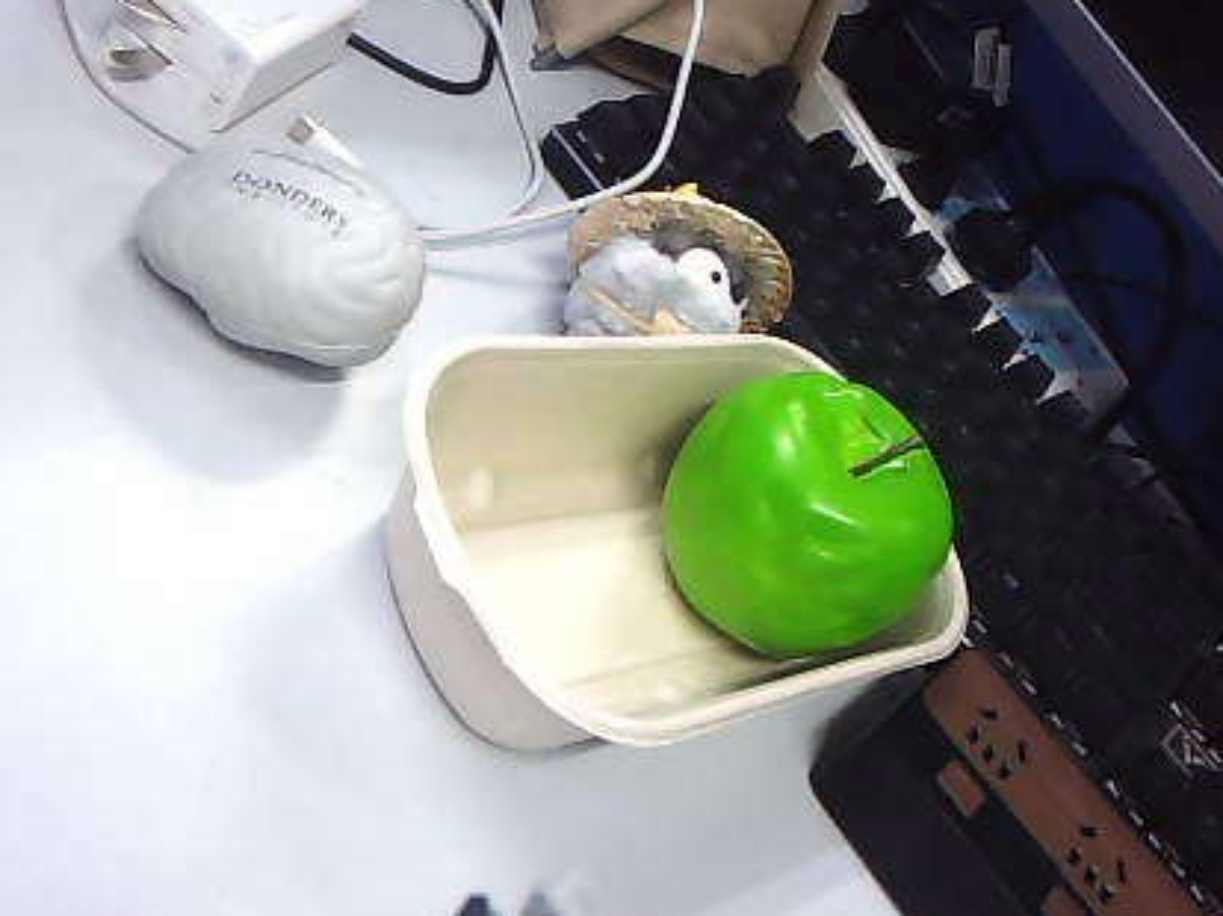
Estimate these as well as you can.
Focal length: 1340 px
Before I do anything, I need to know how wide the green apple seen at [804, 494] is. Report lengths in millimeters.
84 millimeters
